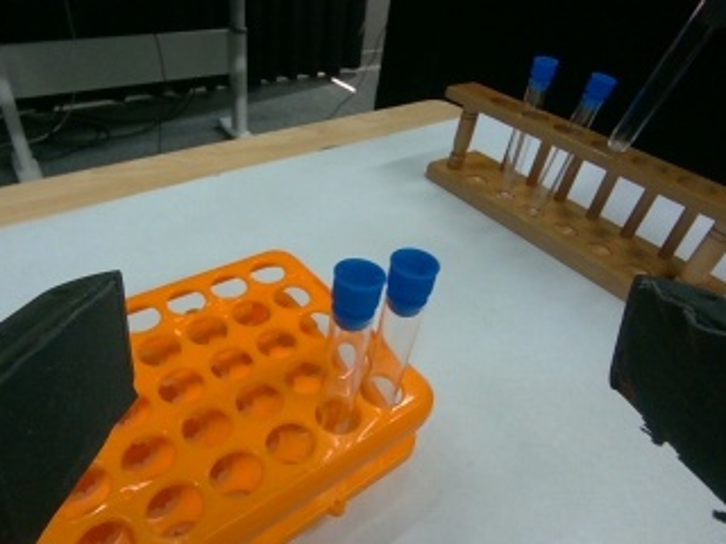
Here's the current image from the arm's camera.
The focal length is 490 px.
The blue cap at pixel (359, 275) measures 15 mm across.
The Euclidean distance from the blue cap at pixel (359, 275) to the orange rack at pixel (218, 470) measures 88 mm.
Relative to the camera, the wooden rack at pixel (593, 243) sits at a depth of 373 mm.
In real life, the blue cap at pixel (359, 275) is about 22 mm long.
